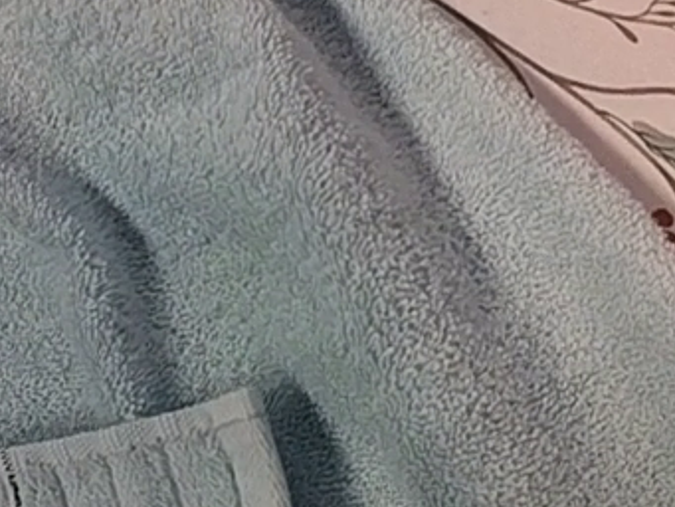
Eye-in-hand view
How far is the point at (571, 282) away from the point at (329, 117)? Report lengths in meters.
Approximately 0.059 m
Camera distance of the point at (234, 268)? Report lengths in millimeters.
Approximately 150 mm
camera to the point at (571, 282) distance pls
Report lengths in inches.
Approximately 5.2 in
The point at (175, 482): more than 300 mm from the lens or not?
No
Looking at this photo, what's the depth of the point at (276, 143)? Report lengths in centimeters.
Approximately 13.8 cm
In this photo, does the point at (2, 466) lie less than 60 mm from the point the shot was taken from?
No
